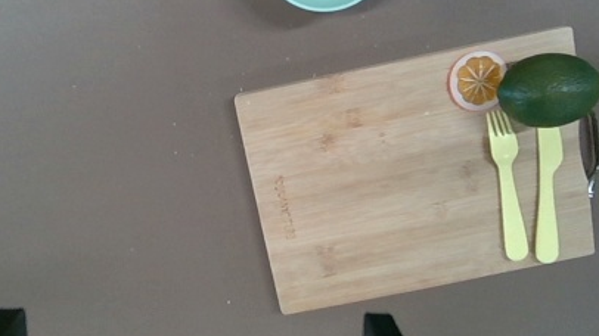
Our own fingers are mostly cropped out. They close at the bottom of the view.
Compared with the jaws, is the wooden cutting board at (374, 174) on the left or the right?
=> right
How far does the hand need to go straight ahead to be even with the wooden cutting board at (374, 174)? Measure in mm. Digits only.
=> 400
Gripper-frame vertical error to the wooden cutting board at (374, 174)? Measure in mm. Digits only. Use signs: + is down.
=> 42
